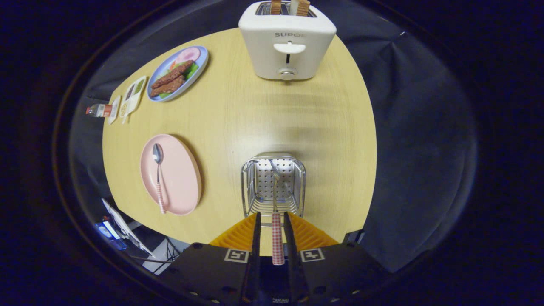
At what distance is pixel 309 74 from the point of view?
0.676ft

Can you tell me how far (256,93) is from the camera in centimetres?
24.4

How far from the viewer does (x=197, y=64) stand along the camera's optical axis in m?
0.218

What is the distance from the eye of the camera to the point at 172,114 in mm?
240

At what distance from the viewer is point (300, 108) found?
9.74 inches

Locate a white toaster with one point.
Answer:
[287, 40]

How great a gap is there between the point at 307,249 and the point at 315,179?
0.662 ft

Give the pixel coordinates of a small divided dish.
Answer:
(132, 95)

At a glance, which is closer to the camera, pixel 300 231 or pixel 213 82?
pixel 300 231

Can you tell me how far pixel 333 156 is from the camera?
256mm

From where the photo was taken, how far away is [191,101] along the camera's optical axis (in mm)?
240

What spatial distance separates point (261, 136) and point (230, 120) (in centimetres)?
7.0

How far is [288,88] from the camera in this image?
0.243m

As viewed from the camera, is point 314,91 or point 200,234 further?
point 200,234

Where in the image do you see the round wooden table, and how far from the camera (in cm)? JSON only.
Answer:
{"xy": [255, 110], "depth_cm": 24.8}

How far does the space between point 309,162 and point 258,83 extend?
0.209 metres

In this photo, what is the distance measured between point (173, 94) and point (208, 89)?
86mm

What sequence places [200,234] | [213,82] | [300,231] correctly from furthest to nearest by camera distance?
[200,234] → [213,82] → [300,231]

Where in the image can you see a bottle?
(98,110)

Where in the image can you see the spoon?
(157, 154)

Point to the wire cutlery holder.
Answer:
(248, 187)

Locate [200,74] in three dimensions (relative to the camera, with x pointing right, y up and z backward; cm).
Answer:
(-18.3, 22.7, -23.3)

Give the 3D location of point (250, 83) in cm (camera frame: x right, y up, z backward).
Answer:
(-5.3, 17.1, -24.1)
